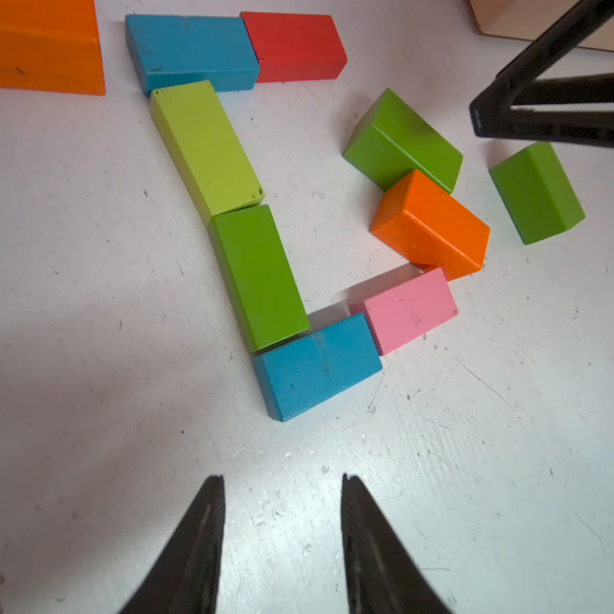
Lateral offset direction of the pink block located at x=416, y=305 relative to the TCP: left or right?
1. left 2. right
2
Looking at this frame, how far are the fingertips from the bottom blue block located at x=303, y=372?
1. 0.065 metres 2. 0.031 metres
1
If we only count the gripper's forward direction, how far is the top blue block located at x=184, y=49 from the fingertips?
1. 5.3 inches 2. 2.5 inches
1
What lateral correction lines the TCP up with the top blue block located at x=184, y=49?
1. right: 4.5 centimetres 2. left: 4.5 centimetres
2
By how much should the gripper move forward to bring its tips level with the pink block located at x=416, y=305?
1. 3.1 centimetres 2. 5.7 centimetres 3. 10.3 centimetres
3
